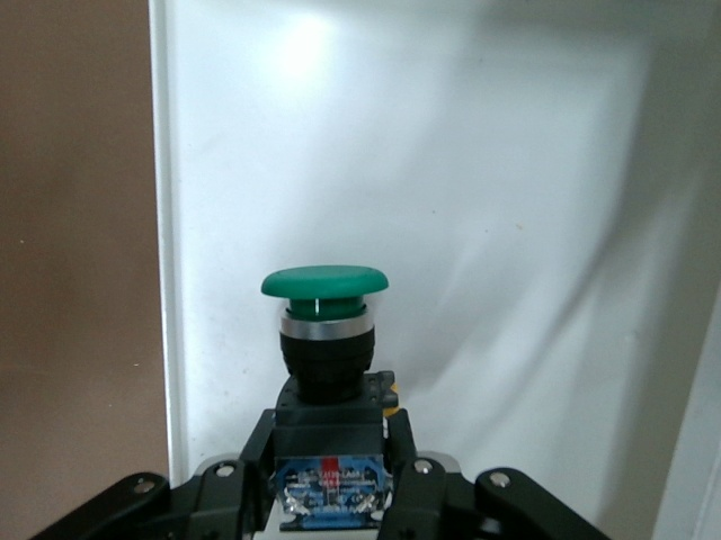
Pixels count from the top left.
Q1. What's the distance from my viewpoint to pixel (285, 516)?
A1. Approx. 0.132 meters.

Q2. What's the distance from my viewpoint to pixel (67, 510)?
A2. Approx. 0.289 meters.

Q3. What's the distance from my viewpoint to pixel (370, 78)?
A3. Approx. 0.190 meters.

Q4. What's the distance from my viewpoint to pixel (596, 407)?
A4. Approx. 0.230 meters.

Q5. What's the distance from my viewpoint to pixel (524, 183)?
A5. Approx. 0.200 meters.

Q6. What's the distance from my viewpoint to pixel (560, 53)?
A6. Approx. 0.186 meters.

